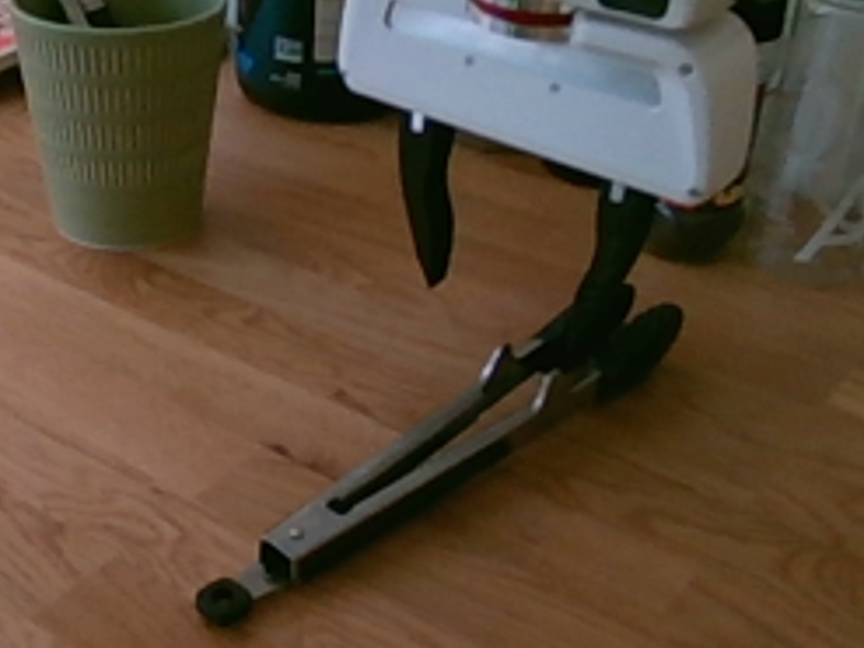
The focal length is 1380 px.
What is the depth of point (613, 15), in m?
0.554
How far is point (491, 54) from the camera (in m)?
0.613
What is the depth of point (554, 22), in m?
0.578
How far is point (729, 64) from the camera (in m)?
0.546
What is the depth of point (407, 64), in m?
0.648
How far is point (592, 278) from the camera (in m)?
0.633
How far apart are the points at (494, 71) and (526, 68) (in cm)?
1.7
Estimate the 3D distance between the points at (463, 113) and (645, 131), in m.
0.092
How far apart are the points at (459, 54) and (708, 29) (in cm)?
11.8
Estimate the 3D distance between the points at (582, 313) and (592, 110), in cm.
10.3
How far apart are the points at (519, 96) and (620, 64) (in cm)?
5.2
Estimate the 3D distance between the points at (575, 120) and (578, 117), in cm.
0.2
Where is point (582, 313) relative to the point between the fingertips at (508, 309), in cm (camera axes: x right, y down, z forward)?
2.5, 0.2, -4.5
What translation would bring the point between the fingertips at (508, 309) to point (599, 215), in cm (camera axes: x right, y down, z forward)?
2.6, -4.1, -7.4
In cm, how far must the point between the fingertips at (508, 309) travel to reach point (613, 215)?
9.4
